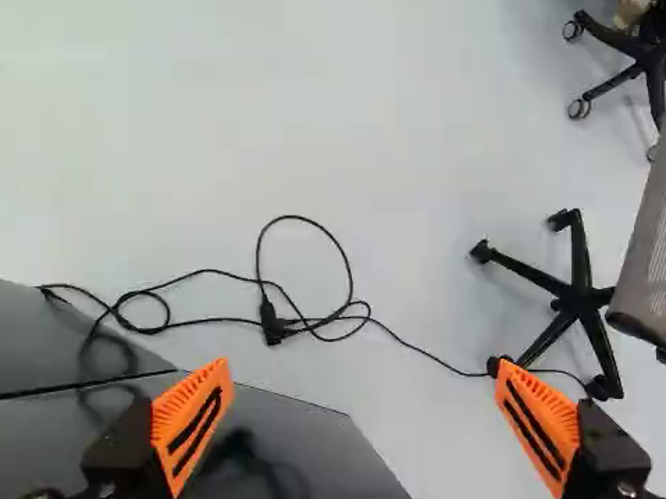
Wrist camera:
Operator: What depth would a depth sensor at the camera report for the glossy black panel at (310,481)?
Robot: ~331 mm
Operator: Who is nearer to the camera, the point at (294,50) or the point at (249,202)?
Robot: The point at (249,202)
Operator: The point at (114,42) and the glossy black panel at (310,481): distance?
Robot: ~1370 mm
Operator: Which lies at the greater depth: the point at (448,195) or the point at (554,427)?
Robot: The point at (448,195)
Operator: If I'm looking through this camera, how far away is the point at (114,42)?
Robot: ~1162 mm
Operator: If I'm looking through this camera, how far away is the point at (210,46)?
Robot: ~1195 mm
Operator: I want to know how far the point at (168,70) is from the camera.
Robot: ~1153 mm
Operator: Can you measure the point at (210,46) to the point at (168,70)?
Robot: ~156 mm
